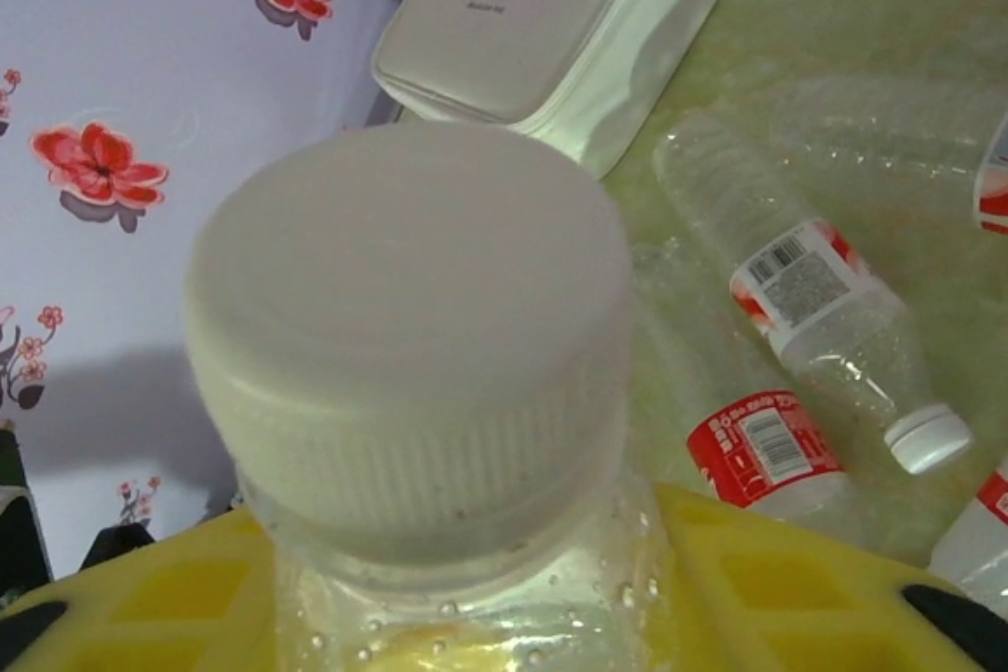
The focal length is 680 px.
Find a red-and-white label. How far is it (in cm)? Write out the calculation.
Position in the image: (756, 446)
Edges: (706, 478), (813, 424)
Span in the image = √((813 - 706)² + (478 - 424)²) = 120 px
Physical span ≈ 5.8 cm
Depth = focal length × physical span / span in the image = 680 × 5.8 / 120 = 32.9 cm
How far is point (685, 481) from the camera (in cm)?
39.7
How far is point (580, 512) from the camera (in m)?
0.064
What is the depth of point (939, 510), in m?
0.315
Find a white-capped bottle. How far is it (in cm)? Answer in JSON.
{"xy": [834, 322], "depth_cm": 31.9}
